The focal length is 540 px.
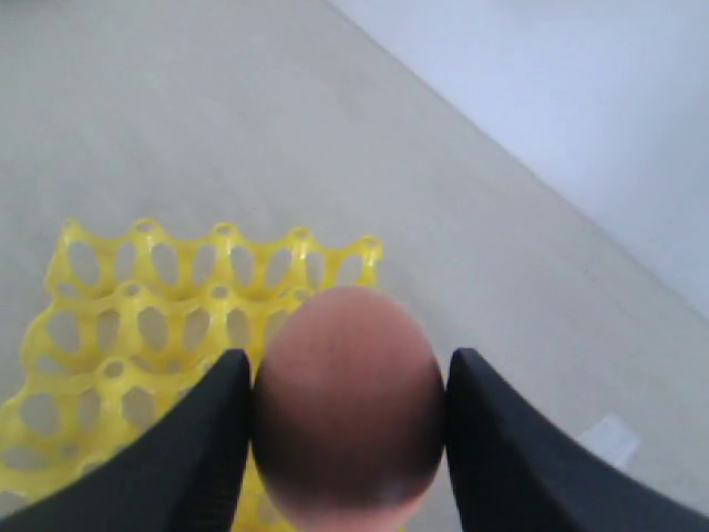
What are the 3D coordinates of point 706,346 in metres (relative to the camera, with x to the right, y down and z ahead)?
(0.289, 0.084, 0.452)

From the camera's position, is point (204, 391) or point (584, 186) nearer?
point (204, 391)

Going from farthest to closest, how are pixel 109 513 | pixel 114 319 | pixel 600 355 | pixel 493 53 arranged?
pixel 493 53
pixel 600 355
pixel 114 319
pixel 109 513

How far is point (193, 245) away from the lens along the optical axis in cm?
34.5

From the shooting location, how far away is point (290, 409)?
10.0 cm

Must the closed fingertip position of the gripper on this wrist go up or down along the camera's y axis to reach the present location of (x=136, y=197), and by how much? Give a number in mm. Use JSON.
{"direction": "up", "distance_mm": 67}

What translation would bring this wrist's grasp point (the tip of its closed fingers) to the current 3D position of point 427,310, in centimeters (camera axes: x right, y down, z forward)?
(5.6, 1.8, 28.9)

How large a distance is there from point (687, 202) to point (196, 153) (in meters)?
0.394

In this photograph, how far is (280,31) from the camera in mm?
609

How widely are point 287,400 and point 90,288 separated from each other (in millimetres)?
290

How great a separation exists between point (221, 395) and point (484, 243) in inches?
15.68

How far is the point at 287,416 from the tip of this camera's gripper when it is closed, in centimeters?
2.3

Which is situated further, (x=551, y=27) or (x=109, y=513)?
(x=551, y=27)

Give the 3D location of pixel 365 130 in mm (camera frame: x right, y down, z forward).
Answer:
(12, -111, 531)

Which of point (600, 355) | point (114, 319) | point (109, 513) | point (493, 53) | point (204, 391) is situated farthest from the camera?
point (493, 53)

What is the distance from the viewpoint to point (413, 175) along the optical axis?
1.655ft

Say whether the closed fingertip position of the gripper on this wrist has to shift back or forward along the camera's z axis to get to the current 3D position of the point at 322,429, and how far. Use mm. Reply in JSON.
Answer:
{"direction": "back", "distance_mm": 23}

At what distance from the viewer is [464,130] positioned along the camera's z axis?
56.1 centimetres

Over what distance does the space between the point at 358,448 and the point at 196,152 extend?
0.404m

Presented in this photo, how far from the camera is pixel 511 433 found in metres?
0.085

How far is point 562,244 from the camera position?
49.0 cm

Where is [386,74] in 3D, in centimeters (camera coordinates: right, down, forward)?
(3.6, -18.6, 60.1)

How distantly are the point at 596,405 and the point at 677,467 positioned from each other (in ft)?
0.205

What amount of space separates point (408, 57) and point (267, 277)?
34.0 centimetres

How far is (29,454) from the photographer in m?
0.283

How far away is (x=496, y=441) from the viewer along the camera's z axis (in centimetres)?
8.8

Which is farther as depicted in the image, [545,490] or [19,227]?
[19,227]
